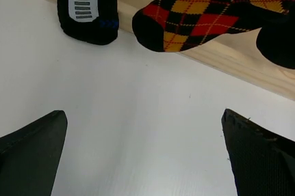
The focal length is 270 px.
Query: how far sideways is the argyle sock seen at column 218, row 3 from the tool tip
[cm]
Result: 6.8cm to the right
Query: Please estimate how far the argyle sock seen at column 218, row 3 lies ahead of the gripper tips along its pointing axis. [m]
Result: 0.125m
